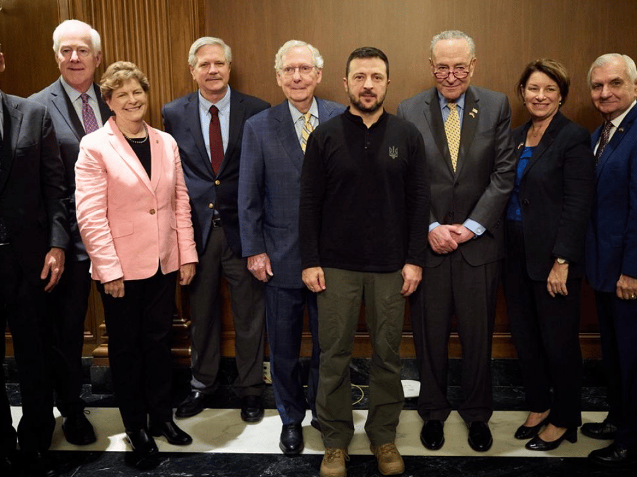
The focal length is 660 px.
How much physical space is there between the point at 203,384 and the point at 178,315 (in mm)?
529

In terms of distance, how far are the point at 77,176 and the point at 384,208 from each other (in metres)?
1.31

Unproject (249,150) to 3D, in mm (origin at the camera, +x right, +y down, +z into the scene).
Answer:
(-316, -407, 3094)

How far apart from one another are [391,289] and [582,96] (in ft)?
5.92

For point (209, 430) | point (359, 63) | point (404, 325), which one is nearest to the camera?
point (359, 63)

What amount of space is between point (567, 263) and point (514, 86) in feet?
4.33

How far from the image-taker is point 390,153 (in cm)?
272

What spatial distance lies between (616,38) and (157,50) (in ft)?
8.44

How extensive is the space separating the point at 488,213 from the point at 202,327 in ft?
5.30

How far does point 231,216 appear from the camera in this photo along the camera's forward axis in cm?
337

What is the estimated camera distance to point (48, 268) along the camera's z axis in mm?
2976

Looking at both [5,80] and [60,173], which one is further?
[5,80]

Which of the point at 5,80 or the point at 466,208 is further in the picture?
the point at 5,80

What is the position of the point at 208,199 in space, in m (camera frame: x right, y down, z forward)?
(-0.55, -0.20, 3.37)

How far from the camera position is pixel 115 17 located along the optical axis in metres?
3.78

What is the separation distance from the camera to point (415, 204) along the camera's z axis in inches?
110

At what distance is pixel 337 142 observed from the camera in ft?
8.97

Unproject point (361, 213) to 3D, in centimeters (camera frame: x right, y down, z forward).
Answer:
(18, -10, 272)

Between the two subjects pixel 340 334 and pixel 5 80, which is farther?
pixel 5 80

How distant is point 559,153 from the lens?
9.41 feet

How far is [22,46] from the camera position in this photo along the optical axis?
13.2 feet

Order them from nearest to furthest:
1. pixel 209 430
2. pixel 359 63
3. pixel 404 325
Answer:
pixel 359 63 < pixel 209 430 < pixel 404 325

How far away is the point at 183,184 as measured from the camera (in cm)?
318
